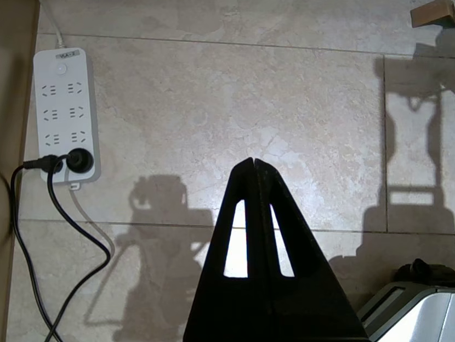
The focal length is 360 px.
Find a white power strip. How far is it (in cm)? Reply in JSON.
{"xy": [66, 106], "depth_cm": 58.7}
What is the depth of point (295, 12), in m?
0.659
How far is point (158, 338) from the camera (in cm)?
58.9
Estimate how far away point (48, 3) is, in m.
0.637
